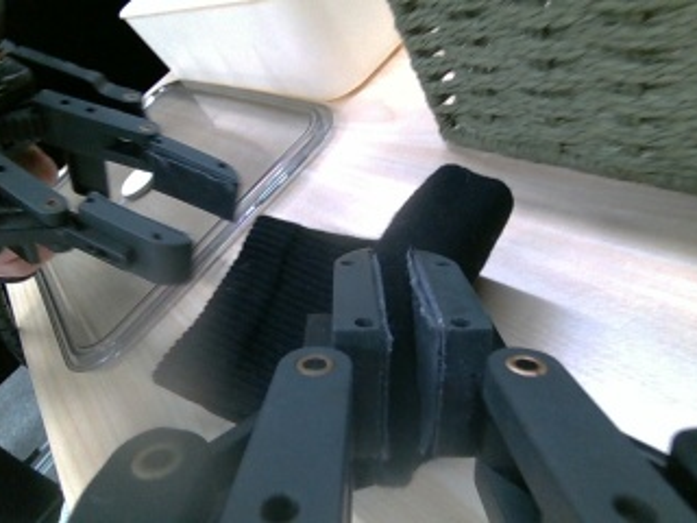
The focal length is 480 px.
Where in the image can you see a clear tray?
(249, 125)

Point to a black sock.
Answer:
(271, 303)

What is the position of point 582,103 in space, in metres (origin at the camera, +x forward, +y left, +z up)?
(0.153, -0.076, 0.052)

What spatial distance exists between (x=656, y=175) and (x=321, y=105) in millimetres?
199

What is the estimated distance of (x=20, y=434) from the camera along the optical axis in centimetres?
136.8

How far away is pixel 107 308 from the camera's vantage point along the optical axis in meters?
0.275

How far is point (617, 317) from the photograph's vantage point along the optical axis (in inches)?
5.47

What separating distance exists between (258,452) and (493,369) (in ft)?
0.121

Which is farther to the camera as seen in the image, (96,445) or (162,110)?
(162,110)

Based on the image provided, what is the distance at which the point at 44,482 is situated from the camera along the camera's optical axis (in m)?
0.463

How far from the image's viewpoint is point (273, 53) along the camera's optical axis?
29.1 centimetres

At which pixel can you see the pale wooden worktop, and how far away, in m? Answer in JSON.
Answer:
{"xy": [595, 295], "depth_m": 0.146}

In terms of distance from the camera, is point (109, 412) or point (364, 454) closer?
point (364, 454)

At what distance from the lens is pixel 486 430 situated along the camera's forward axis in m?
0.075

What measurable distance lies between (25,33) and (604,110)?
4.043 feet

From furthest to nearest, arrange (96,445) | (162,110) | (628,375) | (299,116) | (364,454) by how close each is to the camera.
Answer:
(162,110) → (299,116) → (96,445) → (628,375) → (364,454)

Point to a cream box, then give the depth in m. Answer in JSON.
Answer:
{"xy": [260, 38], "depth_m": 0.284}

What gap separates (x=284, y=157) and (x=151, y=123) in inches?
3.61

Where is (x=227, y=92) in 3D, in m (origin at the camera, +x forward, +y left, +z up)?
(0.386, 0.099, 0.138)

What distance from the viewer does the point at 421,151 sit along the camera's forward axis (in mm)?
229

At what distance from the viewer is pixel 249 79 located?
1.141ft
